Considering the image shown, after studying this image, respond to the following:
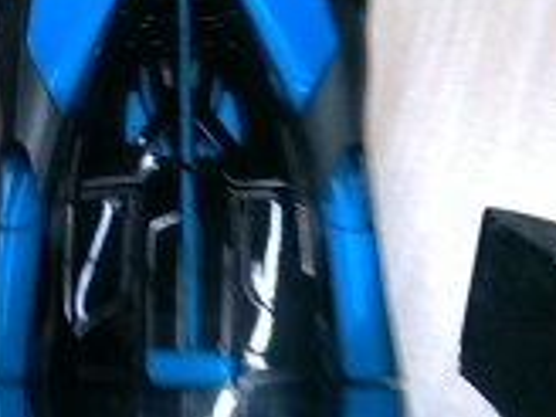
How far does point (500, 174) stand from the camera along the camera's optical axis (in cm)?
15.8

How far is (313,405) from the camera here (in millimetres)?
109

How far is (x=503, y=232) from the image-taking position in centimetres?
9.5

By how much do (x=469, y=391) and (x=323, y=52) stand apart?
2.57 inches

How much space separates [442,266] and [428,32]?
0.054 meters

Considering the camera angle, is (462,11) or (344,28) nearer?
(344,28)

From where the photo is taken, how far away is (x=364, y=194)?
123mm

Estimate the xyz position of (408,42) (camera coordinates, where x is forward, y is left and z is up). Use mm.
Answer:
(167, -27, 36)

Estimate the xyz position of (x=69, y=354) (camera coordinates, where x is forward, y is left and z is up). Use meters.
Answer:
(0.099, 0.029, -0.020)

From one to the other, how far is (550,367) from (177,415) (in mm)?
48

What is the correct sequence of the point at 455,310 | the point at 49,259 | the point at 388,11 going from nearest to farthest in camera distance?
the point at 49,259 → the point at 455,310 → the point at 388,11

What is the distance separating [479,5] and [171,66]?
0.082m

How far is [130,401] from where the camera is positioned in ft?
0.341

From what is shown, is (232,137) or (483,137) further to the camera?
(483,137)

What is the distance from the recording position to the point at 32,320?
0.341ft

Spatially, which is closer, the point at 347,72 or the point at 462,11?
the point at 347,72

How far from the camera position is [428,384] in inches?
5.47

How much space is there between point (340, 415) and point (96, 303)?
0.039 meters

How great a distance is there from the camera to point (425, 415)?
0.137 meters

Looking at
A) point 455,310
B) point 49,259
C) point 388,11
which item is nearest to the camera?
point 49,259

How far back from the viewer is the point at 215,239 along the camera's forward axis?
0.376 feet

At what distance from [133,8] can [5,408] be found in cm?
7.0

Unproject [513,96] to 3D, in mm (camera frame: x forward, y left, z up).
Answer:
(166, -48, 23)
